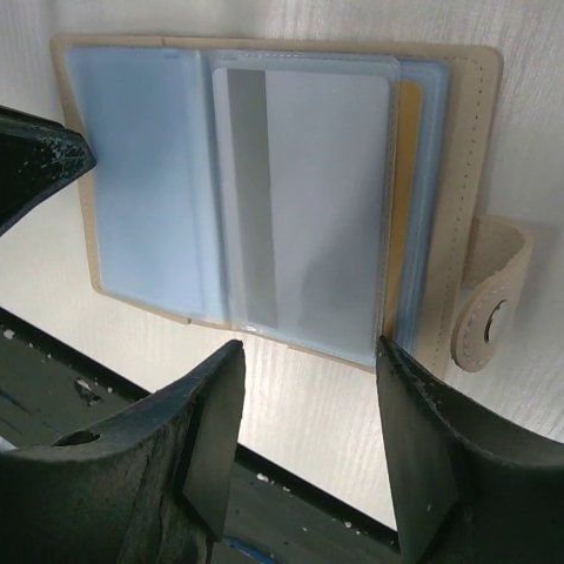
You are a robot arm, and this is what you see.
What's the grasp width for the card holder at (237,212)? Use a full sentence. The span of the card holder at (237,212) from edge to edge is 101 millimetres.
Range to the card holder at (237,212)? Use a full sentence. From the lens, the card holder at (237,212) is about 158 millimetres away.
